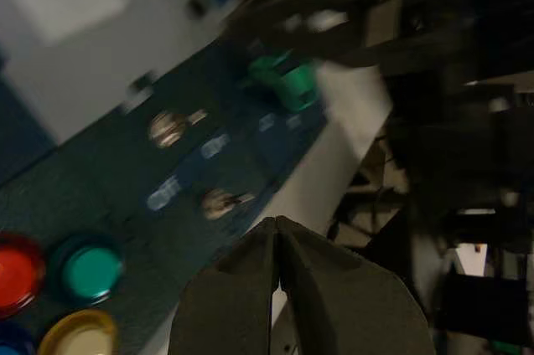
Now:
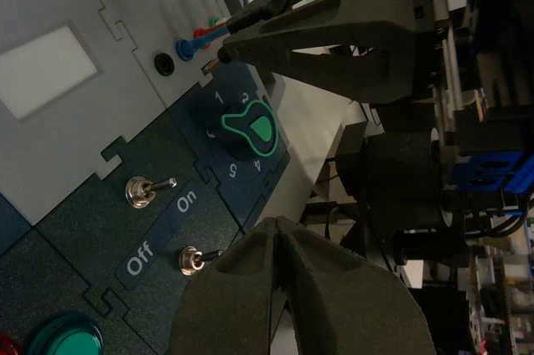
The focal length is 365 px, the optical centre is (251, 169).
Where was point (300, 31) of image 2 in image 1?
moved
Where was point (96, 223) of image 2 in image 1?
[121, 152]
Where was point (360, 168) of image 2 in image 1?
[408, 140]
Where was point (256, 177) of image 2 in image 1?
[291, 132]
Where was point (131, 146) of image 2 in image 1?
[157, 86]
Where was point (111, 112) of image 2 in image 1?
[141, 48]
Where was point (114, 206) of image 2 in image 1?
[139, 140]
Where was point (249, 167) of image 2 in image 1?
[284, 122]
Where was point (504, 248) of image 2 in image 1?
out of view
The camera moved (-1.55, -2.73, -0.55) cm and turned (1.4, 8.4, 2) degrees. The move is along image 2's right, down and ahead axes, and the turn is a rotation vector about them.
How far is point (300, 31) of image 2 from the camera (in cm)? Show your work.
In image 1: it moved, so can't triangulate
Depth ≈ 14.5 cm
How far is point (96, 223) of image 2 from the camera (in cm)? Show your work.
In image 1: (121, 152)
Lens distortion: small
With the camera's turn undone = (121, 152) rotated by (-1.4, -8.4, -2) degrees = (57, 166)
Disparity in y = 166 − 223 = -57 px
Pixels from centre = 166 − 169 = -3 px
Depth = (focal length × move down − pixels from centre × move ahead) / disparity = (365 × (-2.73) − (-3) × (-0.55)) / (-57) = (-996.45 − 1.65) / (-57) = -998.1 / (-57) = 17.5 cm
